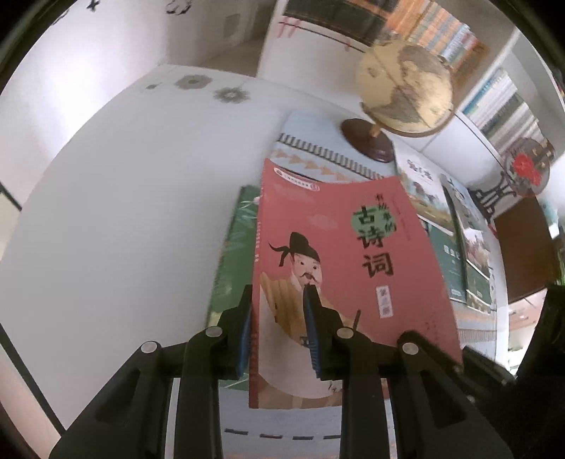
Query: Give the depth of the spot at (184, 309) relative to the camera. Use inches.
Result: 8.2 in
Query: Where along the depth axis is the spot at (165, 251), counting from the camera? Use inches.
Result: 8.9 in
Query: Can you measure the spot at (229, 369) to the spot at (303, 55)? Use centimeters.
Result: 55.5 cm
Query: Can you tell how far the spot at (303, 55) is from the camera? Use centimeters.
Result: 37.0 cm
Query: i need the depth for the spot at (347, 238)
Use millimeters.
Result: 161 mm
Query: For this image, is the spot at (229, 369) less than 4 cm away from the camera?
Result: No
